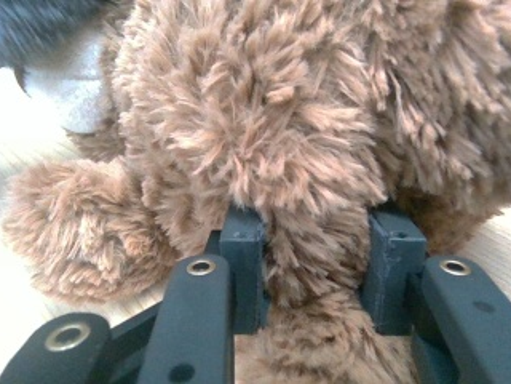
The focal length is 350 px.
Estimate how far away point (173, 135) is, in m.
0.08
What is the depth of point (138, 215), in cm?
14.0
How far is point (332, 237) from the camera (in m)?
0.08
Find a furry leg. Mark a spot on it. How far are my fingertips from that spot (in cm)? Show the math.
Where the fingertips would meet: pixel (304, 218), depth ≈ 11.2 cm
Furry leg: pixel (79, 224), depth ≈ 13.5 cm
Forward = object depth - fingertip depth = 13.5 - 11.2 = 2.3 cm
Right of the fingertips ≈ -8.6 cm
Down from the fingertips ≈ 0.4 cm
Distance = √(forward² + right² + down²) = √(2.3² + (-8.6)² + 0.4²) = 8.9 cm
